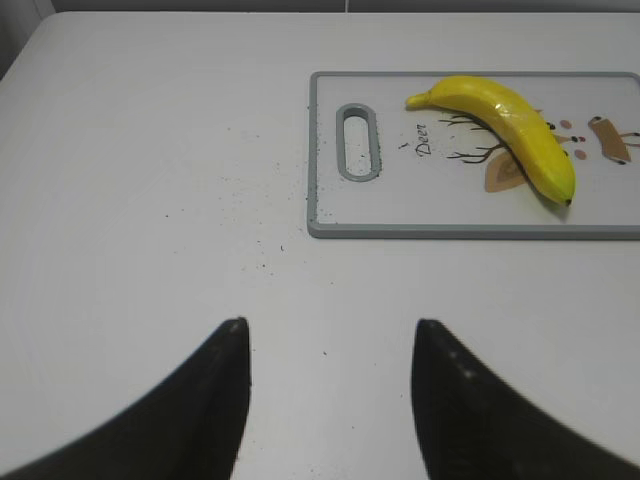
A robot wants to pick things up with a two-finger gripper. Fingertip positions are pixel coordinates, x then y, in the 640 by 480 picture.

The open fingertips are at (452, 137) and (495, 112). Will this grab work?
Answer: No

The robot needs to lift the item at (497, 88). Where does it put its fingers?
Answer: [[495, 168], [557, 135]]

